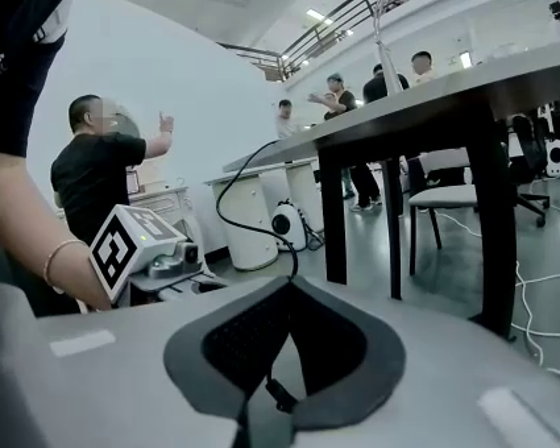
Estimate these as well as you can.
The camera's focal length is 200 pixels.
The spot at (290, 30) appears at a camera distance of 448 cm.
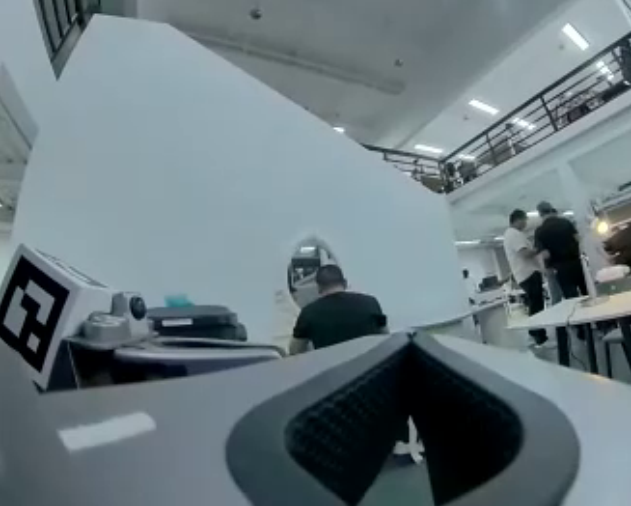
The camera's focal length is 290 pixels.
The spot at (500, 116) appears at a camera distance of 607 cm.
